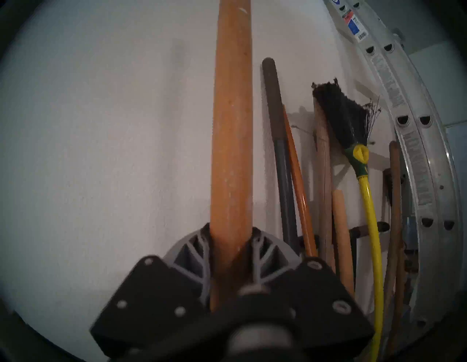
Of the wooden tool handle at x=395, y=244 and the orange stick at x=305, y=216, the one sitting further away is the wooden tool handle.
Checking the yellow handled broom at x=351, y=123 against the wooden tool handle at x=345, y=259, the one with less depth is the wooden tool handle.
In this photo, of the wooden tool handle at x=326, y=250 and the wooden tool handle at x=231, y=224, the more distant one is the wooden tool handle at x=326, y=250.
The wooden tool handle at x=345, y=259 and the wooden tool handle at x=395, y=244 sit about 25.2 cm from each other.
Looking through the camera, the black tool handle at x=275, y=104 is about 41.4 cm away.
